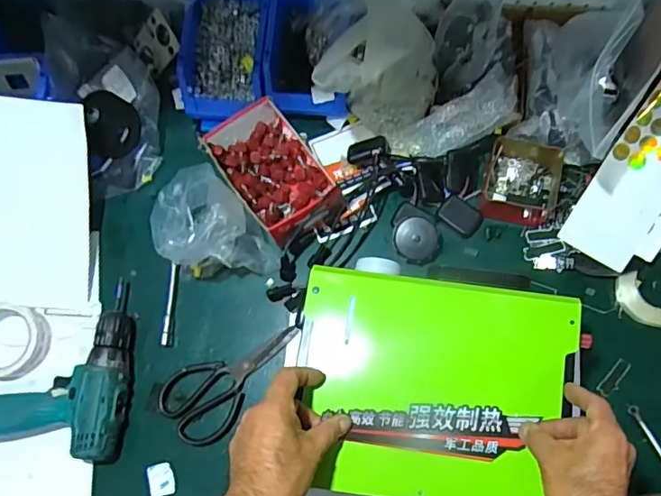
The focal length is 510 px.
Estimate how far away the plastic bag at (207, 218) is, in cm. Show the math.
Opposite edges: (153, 246), (277, 246)
Physical size ≈ 16.1 cm
Size in the image = 277 − 153 = 124 px
Distance from the camera = focal length × physical size ÷ size in the image = 510 × 16.1 ÷ 124 = 66.2 cm
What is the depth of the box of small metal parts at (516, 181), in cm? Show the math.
Opposite edges: (530, 140), (514, 223)
Physical size ≈ 11.8 cm
Size in the image = √((530 − 514)² + (223 − 140)²) = 85 px
Distance from the camera = focal length × physical size ÷ size in the image = 510 × 11.8 ÷ 85 = 70.8 cm
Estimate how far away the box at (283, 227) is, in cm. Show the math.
Opposite edges: (227, 119), (305, 218)
Physical size ≈ 17.3 cm
Size in the image = √((305 − 227)² + (218 − 119)²) = 126 px
Distance from the camera = focal length × physical size ÷ size in the image = 510 × 17.3 ÷ 126 = 70.0 cm
